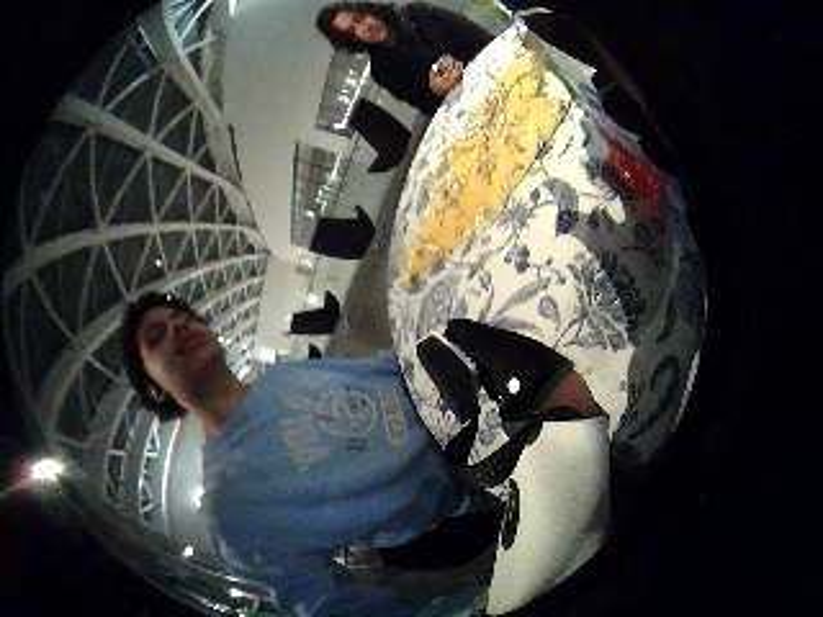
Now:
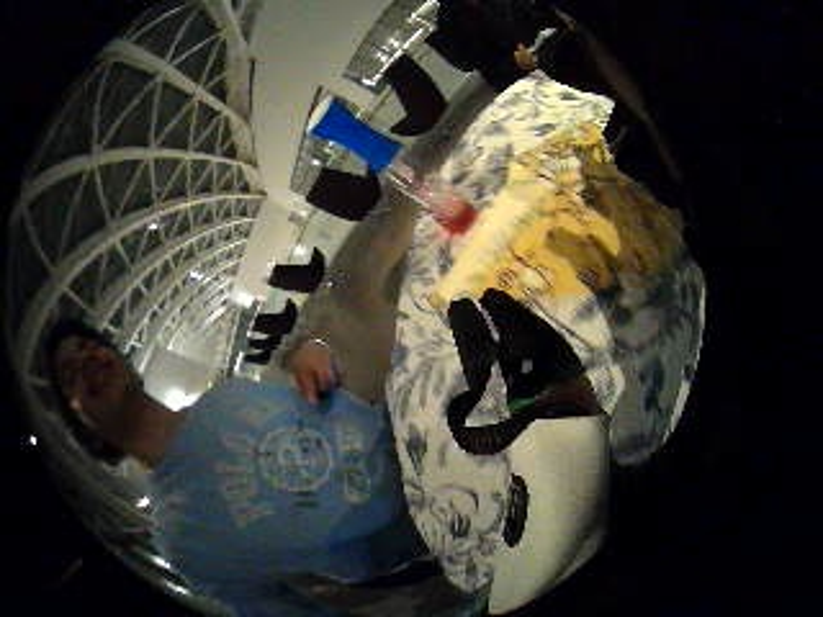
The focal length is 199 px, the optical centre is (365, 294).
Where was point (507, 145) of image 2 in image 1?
[429, 177]
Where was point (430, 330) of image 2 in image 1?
[404, 304]
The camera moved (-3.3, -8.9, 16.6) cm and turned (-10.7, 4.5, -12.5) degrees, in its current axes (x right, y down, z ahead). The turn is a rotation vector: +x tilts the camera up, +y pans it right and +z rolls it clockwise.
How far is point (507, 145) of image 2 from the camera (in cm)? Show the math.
In image 1: (429, 177)
Lens distortion: too large to triangulate
Depth ≈ 21.7 cm
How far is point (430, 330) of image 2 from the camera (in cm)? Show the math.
In image 1: (404, 304)
Lens distortion: small
Without the rotation = (404, 304) rotated by (10.7, -4.5, 12.5) degrees = (389, 274)
Disparity in y = 274 − 330 = -56 px
Pixels from centre = 274 − 294 = -20 px
Depth = (focal length × move down − pixels from centre × move ahead) / disparity = (199 × (-8.9) − (-20) × 16.6) / (-56) = (-1771.1 − (-332)) / (-56) = -1439.1 / (-56) = 25.7 cm
